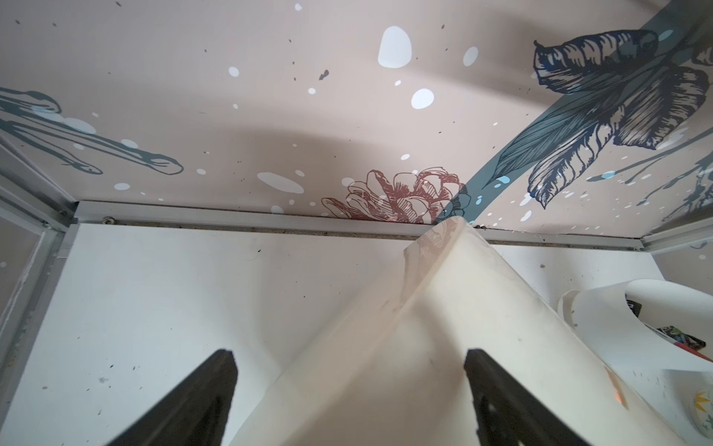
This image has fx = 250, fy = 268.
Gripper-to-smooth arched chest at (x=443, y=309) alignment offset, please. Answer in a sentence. To face the smooth arched chest at (x=443, y=309) head-on, the hand should translate 3.9 centimeters to the right and 0.6 centimeters up.
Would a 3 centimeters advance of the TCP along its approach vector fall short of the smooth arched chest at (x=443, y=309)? No
